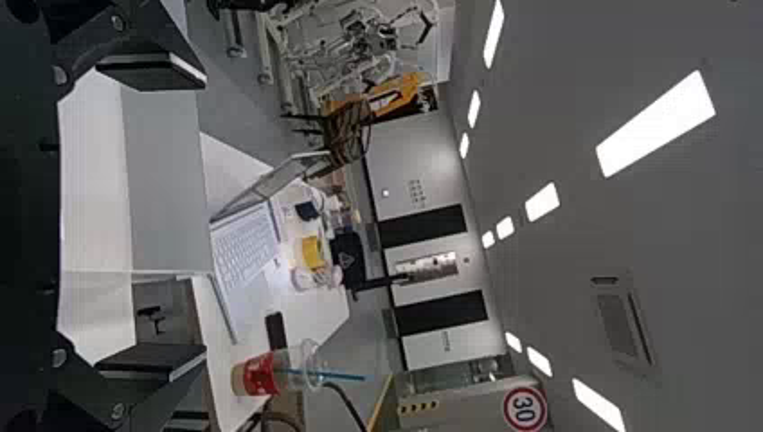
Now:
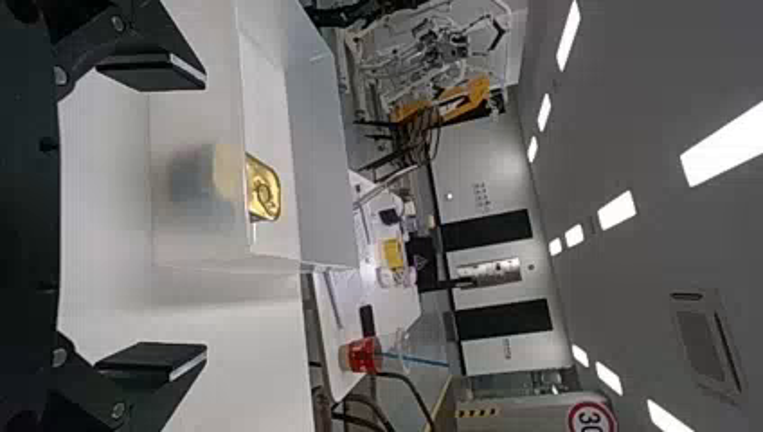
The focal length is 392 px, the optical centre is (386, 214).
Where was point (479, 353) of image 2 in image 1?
[419, 348]
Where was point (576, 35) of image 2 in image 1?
[501, 34]
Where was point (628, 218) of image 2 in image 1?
[553, 209]
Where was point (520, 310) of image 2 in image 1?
[457, 303]
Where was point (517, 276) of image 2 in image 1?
[453, 269]
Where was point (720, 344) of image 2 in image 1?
[634, 323]
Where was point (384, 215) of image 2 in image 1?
[300, 209]
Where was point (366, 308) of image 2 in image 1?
[274, 317]
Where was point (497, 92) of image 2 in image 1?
[428, 88]
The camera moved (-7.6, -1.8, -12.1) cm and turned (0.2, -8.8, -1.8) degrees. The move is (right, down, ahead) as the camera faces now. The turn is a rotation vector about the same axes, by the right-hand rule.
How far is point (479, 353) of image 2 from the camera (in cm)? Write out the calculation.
Match in image 1: (419, 348)
Lens distortion: small
Without the rotation = (419, 348) rotated by (-0.2, 8.8, 1.8) degrees = (477, 355)
Parallax in x = 477 - 479 = -2 px, too small to triangulate
Depth ≈ 765.0 cm
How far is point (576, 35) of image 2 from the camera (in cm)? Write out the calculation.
Match in image 1: (501, 34)
Lens distortion: small
Without the rotation = (501, 34) rotated by (-0.2, 8.8, 1.8) degrees = (576, 30)
Parallax in y = 30 - 35 = -5 px, too small to triangulate
Depth ≈ 477.1 cm
